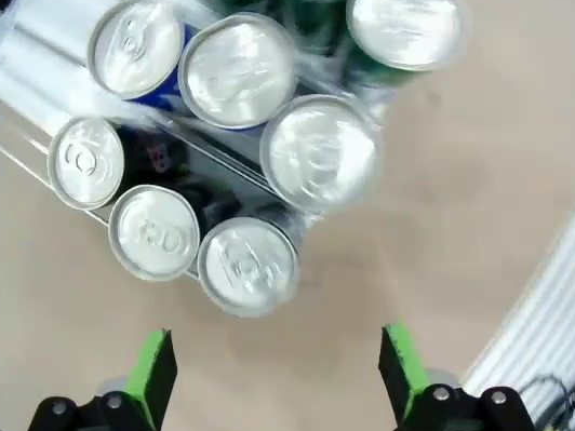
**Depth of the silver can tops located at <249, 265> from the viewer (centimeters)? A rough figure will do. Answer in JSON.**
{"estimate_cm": 20}

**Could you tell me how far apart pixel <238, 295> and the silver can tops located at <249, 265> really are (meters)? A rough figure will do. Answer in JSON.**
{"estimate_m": 0.02}

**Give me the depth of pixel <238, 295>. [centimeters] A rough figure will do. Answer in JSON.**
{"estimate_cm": 20}

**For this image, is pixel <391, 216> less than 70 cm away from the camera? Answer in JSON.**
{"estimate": true}

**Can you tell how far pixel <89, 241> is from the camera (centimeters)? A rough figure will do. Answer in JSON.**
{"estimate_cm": 33}

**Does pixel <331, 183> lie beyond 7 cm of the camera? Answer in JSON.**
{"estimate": true}

